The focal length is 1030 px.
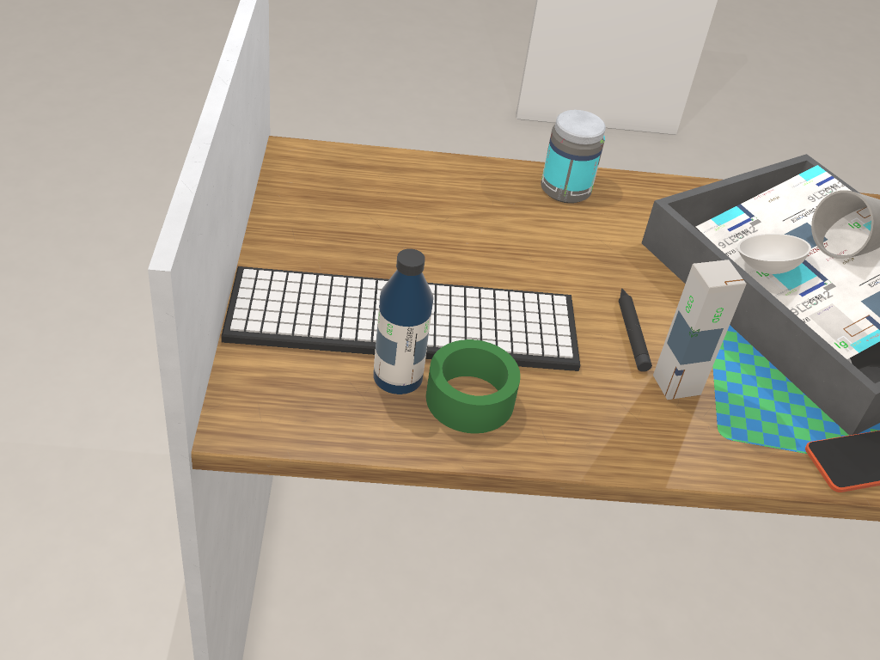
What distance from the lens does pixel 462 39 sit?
3.591 meters

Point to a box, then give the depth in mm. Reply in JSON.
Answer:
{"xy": [699, 328], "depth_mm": 1158}

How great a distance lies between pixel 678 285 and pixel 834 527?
3.476ft

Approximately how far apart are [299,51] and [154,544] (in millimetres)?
1966

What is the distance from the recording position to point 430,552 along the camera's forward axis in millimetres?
2037

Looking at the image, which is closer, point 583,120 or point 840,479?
point 840,479

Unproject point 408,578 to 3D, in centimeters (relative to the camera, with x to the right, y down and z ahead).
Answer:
(-6.1, 48.2, 198.7)

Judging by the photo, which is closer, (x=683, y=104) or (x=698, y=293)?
(x=698, y=293)

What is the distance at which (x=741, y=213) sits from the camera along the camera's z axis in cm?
144.3

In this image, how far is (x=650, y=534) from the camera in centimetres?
212.5

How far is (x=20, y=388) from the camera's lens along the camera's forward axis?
2231mm

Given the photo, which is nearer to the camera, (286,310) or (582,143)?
(286,310)

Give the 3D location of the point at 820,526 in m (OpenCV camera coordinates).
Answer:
(0.811, 0.419, 2.187)

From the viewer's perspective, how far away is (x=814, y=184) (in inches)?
57.27

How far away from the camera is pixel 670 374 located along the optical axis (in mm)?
1221

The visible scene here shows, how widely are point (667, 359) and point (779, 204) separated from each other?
0.366m

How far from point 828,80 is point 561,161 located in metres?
2.590

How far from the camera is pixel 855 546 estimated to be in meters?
2.157
